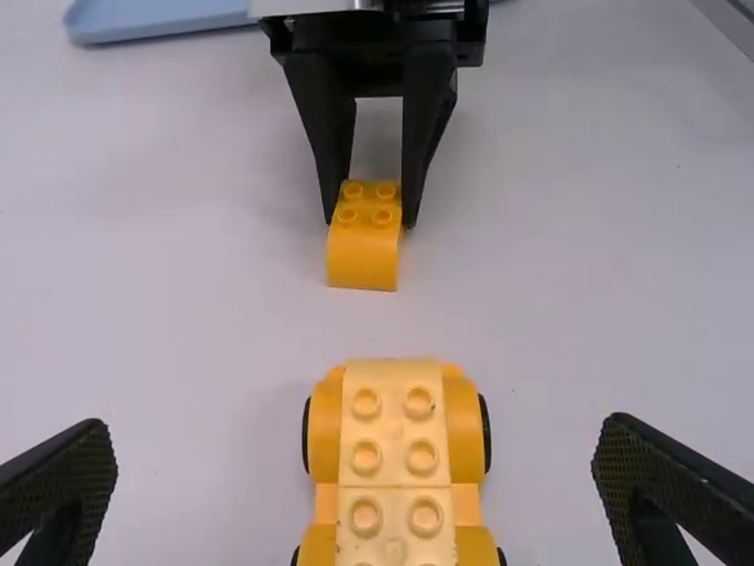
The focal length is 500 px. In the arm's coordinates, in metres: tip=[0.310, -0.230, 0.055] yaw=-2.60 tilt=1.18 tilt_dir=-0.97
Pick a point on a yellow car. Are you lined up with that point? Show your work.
Yellow car: pixel (394, 444)
Spot straight below the gripper: (385, 517)
Error right in the picture ≈ 0.004 m
Error up in the picture ≈ 0.020 m
Picture right, in the arm's axes = (cos(yaw), sin(yaw)) = (cos(-2.60), sin(-2.60)) = (-0.857, -0.516)
Picture up, in the arm's axes = (-sin(yaw), cos(yaw)) = (0.516, -0.857)
Move = error right × picture right + error up × picture up = 0.004 × (-0.857, -0.516) + 0.020 × (0.516, -0.857) = (0.007, -0.019) m
Target = tip + move = (0.310, -0.230) + (0.007, -0.019) = (0.317, -0.249) m
Length of the move = √(0.007² + (-0.019)²) = 0.02025 m
Lined up (within 0.02 m)? 0.02025 ≥ 0.02, so no
